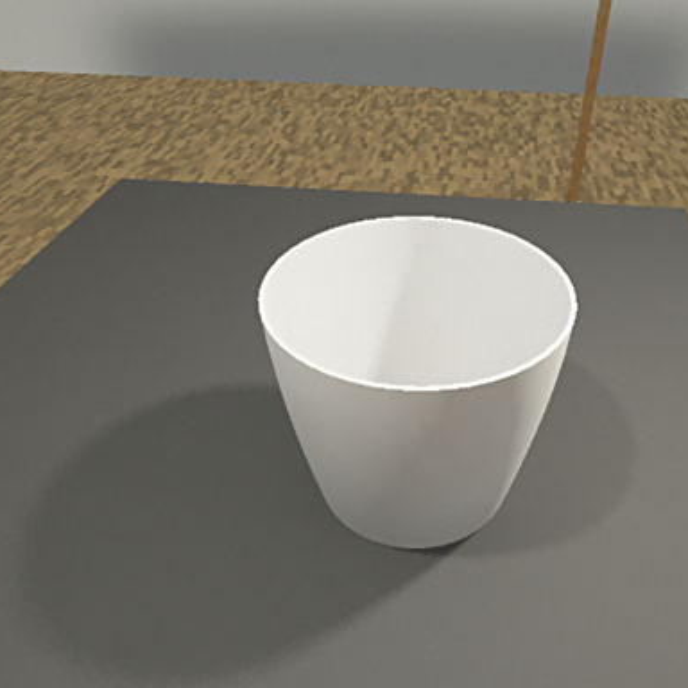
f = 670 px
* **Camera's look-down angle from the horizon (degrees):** 37°
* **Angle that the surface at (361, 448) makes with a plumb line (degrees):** 8°
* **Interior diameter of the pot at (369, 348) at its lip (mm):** 234 mm
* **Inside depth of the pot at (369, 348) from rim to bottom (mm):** 198 mm
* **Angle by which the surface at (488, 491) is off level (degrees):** 79°
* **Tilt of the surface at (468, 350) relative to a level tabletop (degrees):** 80°
